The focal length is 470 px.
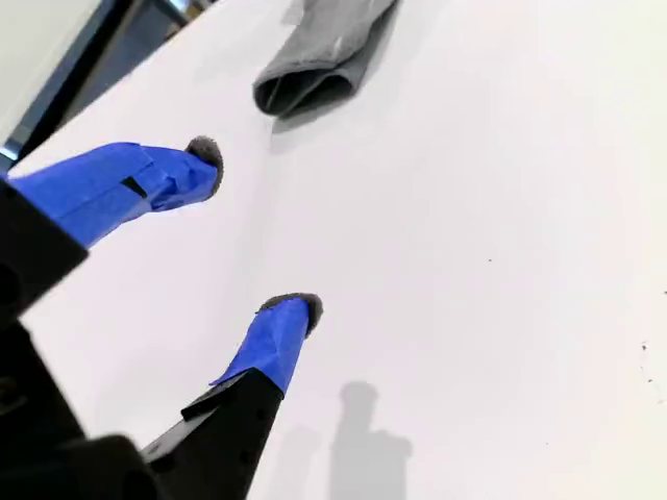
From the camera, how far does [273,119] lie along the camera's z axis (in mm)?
343

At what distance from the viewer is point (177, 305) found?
30.6 cm

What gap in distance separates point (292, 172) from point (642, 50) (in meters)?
0.190

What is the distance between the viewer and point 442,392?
176mm

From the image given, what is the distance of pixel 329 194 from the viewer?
26.7 centimetres

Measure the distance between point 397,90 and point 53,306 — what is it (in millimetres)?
342

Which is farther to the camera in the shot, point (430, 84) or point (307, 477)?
point (430, 84)

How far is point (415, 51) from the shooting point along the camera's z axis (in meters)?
0.276

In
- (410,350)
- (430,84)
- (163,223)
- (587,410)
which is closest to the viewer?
(587,410)

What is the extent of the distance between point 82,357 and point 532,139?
32.3cm

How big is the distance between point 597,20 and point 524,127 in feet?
0.196

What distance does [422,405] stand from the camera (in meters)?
0.179

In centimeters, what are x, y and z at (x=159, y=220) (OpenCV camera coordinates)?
(-14.0, -2.3, 37.4)

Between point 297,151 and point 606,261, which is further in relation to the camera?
point 297,151

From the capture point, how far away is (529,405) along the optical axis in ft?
0.514

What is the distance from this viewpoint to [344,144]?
0.278 meters

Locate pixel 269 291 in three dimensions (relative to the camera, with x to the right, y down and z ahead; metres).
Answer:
(-0.038, 0.023, 0.261)

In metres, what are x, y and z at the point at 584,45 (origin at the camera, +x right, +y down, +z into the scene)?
(0.107, -0.089, 0.206)

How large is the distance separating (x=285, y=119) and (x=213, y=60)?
17.7cm

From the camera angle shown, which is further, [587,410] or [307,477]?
[307,477]

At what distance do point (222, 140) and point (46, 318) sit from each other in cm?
21.8

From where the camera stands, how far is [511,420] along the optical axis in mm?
158

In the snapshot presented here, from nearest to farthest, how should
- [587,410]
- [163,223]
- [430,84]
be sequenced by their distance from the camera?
[587,410] → [430,84] → [163,223]
